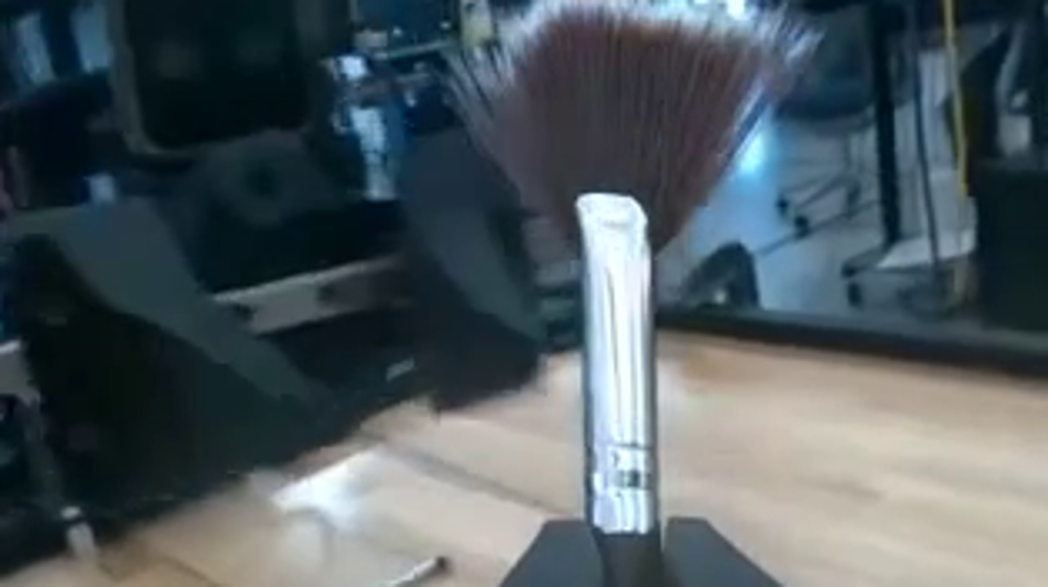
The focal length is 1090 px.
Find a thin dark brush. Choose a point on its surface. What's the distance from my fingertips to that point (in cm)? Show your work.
Where the fingertips would meet: at (616, 571), depth ≈ 10.9 cm
Thin dark brush: at (622, 95), depth ≈ 12.3 cm
Forward = object depth - fingertip depth = 12.3 - 10.9 = 1.4 cm
Right of the fingertips ≈ 0.2 cm
Down from the fingertips ≈ -5.1 cm
Total distance = sqrt(forward^2 + right^2 + down^2) = sqrt(1.4^2 + 0.2^2 + (-5.1)^2) = 5.3 cm
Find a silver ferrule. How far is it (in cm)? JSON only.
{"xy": [612, 218], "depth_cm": 11.9}
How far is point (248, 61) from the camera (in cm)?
23.7
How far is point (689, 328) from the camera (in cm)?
77.1
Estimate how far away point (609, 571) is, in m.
0.09
